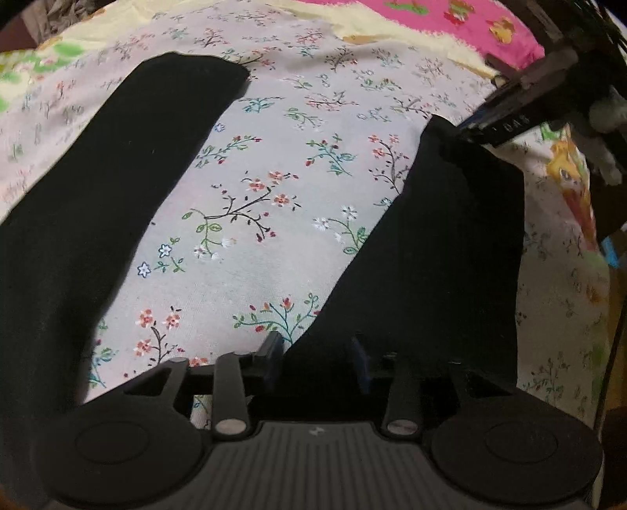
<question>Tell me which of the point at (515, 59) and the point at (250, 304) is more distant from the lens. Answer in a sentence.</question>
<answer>Of the point at (515, 59) and the point at (250, 304), the one with the larger depth is the point at (515, 59).</answer>
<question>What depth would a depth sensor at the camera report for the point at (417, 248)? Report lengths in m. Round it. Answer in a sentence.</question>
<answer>Seen from the camera, the point at (417, 248) lies at a depth of 0.17 m.</answer>
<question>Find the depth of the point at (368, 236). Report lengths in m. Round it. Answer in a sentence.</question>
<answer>The camera depth at the point at (368, 236) is 0.17 m.</answer>
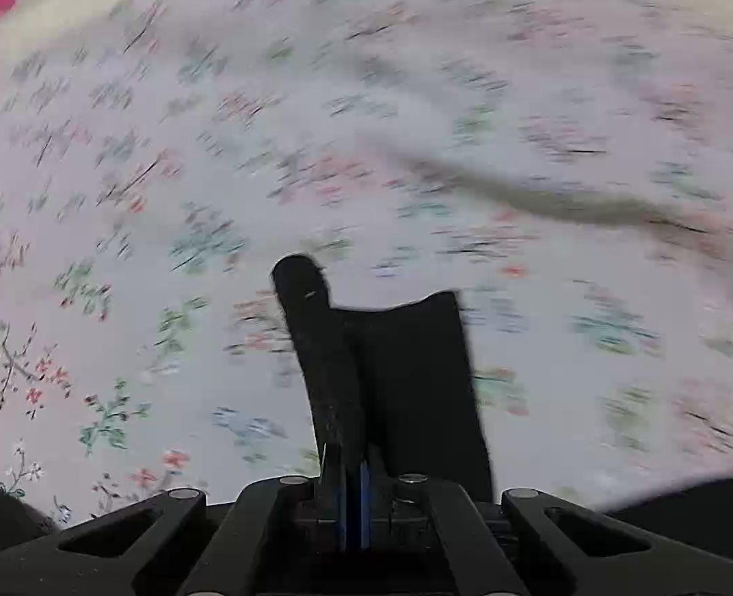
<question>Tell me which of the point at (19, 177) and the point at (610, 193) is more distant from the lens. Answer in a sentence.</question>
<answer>Of the point at (19, 177) and the point at (610, 193), the one with the larger depth is the point at (19, 177).</answer>
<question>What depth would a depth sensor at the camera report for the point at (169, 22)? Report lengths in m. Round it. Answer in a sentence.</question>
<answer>Seen from the camera, the point at (169, 22) lies at a depth of 0.37 m.</answer>
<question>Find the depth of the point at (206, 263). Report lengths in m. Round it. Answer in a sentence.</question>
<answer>The camera depth at the point at (206, 263) is 0.27 m.</answer>
